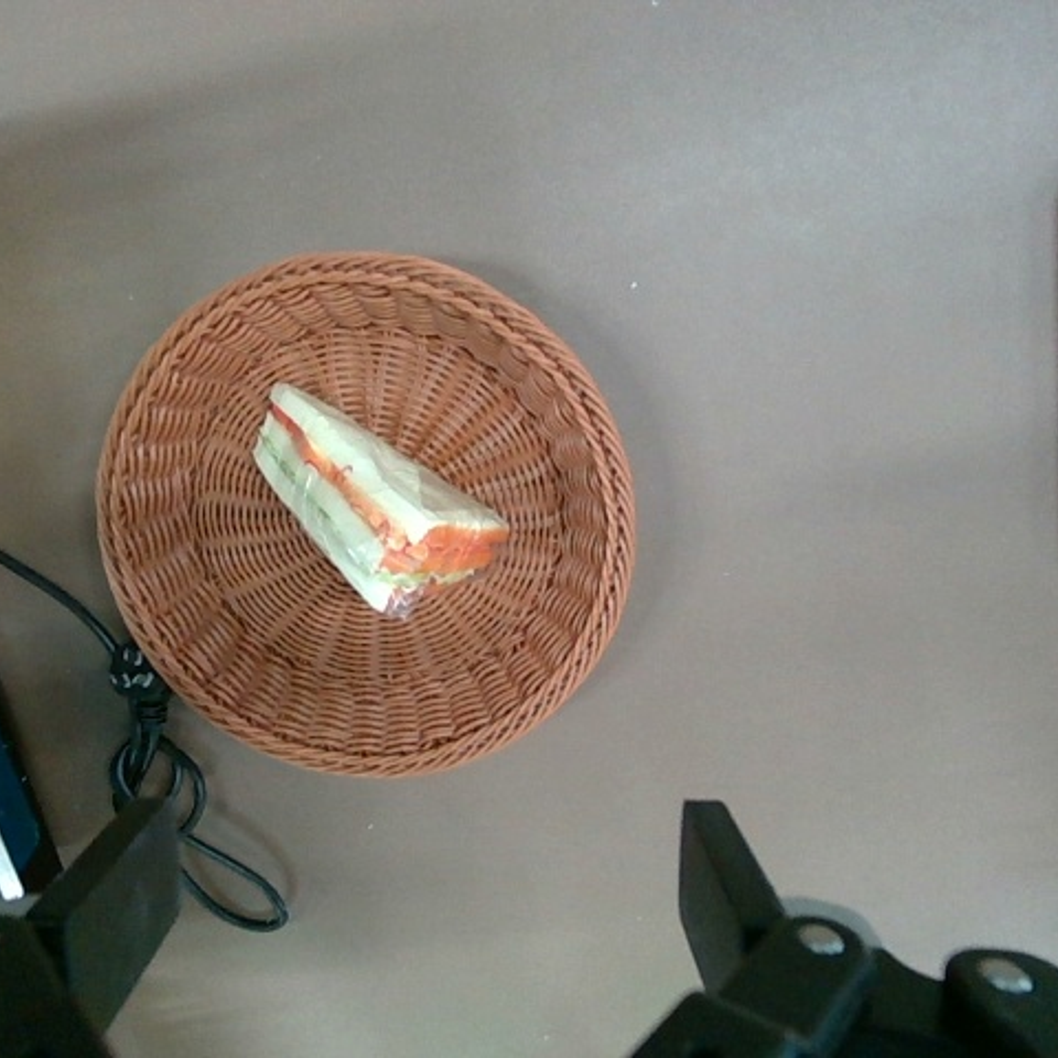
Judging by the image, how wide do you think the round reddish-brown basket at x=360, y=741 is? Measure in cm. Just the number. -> 28.8
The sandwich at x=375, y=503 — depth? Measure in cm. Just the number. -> 40.1
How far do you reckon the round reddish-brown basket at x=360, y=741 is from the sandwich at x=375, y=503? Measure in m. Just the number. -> 0.177
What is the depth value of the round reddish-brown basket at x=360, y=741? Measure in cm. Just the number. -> 50.9
